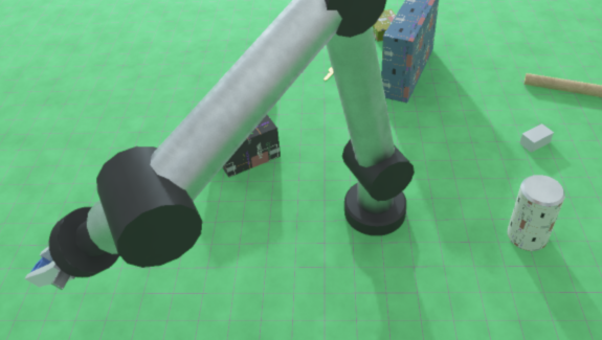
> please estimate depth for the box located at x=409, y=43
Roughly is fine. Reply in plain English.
That's 115 centimetres.
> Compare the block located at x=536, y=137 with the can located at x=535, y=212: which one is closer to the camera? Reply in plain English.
the can
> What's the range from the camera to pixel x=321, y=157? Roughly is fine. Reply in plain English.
It's roughly 116 centimetres from the lens.
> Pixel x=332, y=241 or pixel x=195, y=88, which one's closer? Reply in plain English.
Pixel x=332, y=241, it seems.
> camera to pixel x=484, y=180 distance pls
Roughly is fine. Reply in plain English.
About 109 centimetres.
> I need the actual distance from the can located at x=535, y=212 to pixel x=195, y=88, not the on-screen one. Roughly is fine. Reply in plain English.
About 78 centimetres apart.
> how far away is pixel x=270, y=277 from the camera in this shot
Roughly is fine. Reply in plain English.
That's 97 centimetres.
